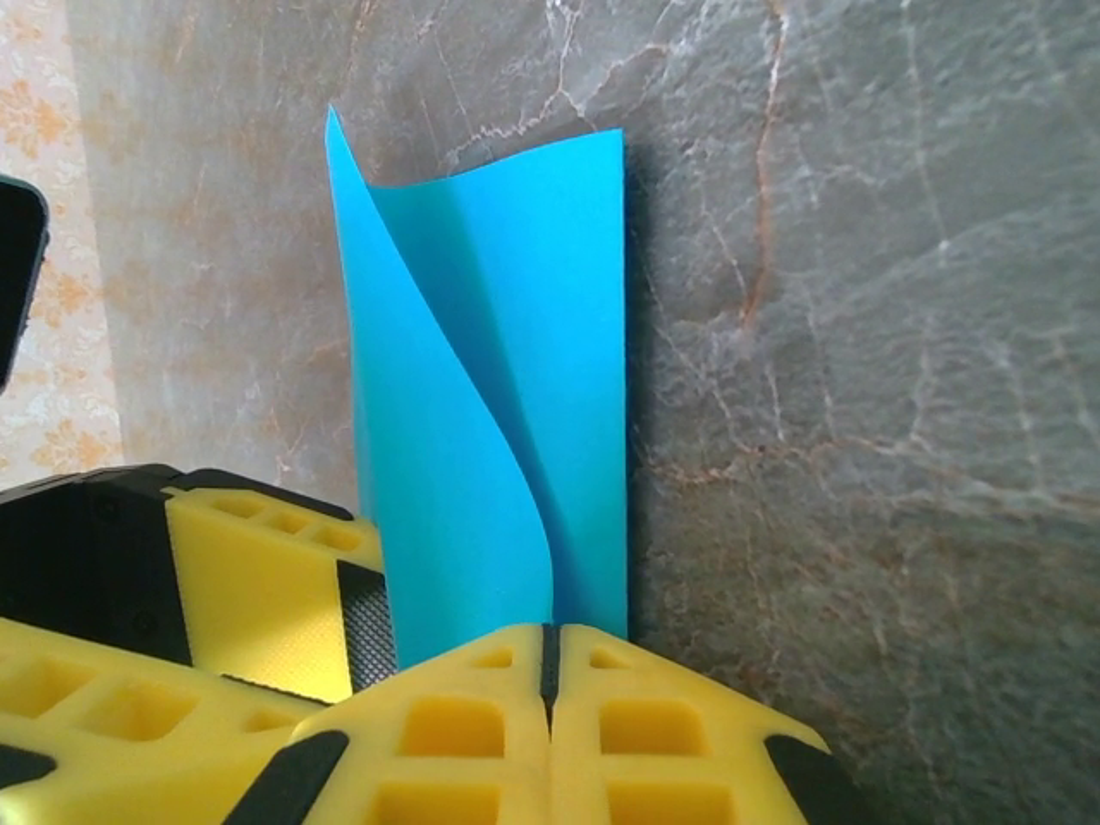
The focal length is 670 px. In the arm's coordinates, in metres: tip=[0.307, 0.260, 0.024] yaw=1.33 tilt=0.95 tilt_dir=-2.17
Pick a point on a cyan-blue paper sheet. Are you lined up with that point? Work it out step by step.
Cyan-blue paper sheet: at (483, 274)
Where the gripper would land if it went straight down: (602, 642)
Error right in the image ≈ -0.021 m
Error up in the image ≈ 0.052 m
Image right, in the arm's axes = (cos(yaw), sin(yaw)) = (cos(1.33), sin(1.33)) = (0.238, 0.971)
Image up, in the arm's axes = (-sin(yaw), cos(yaw)) = (-0.971, 0.238)
Move = error right × image right + error up × image up = -0.021 × (0.238, 0.971) + 0.052 × (-0.971, 0.238) = (-0.055, -0.008) m
Target = tip + move = (0.307, 0.260) + (-0.055, -0.008) = (0.252, 0.252) m
Length of the move = √((-0.055)² + (-0.008)²) = 0.056 m
Lined up (within 0.02 m)? 0.056 ≥ 0.02, so no
